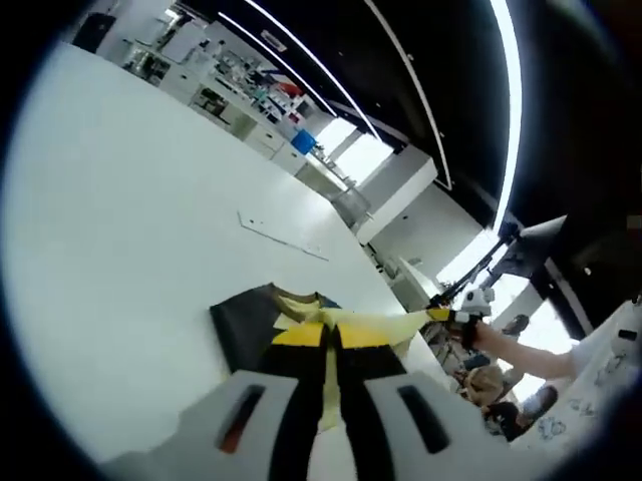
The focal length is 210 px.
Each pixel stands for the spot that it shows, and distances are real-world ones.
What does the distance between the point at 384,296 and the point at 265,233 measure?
0.546 metres

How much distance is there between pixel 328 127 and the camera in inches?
256.92

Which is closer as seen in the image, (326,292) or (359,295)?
(326,292)

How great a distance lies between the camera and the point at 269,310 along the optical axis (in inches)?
11.12

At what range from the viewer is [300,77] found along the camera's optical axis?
204.86 inches

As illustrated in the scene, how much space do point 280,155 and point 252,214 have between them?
2074 mm

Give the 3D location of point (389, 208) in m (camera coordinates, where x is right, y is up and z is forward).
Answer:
(1.354, 0.584, 4.564)

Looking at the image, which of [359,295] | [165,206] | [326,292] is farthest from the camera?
[359,295]

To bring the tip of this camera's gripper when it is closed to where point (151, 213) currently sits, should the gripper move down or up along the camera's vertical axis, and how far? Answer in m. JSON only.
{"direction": "up", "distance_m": 0.081}

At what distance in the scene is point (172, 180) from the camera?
0.984 feet

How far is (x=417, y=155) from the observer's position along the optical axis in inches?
168.56

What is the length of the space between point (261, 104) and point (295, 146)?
3.457 metres

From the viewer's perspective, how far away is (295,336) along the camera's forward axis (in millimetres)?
100

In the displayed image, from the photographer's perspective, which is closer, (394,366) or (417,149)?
(394,366)

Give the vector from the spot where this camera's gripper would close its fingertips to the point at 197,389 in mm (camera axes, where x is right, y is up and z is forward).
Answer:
(-120, -93, 3)

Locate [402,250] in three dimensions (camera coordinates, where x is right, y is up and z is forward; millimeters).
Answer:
(1837, -370, 5043)

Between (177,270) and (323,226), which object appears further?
(323,226)

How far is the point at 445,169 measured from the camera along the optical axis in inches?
158.93

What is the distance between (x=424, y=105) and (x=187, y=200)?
3.599 m

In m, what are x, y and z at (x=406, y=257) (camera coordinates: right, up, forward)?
(1.914, -0.539, 4.949)

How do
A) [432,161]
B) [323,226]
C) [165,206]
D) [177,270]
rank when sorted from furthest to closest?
[432,161]
[323,226]
[165,206]
[177,270]

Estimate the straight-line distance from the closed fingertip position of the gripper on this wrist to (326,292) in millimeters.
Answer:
356

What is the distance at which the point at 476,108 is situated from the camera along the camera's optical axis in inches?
76.45

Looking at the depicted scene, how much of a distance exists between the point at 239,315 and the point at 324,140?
278.16 inches

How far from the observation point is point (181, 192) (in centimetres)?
30.5

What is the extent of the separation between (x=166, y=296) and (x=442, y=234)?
17.609 feet

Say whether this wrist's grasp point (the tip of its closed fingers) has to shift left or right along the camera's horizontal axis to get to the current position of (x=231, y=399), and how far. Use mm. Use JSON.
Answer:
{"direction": "left", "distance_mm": 29}
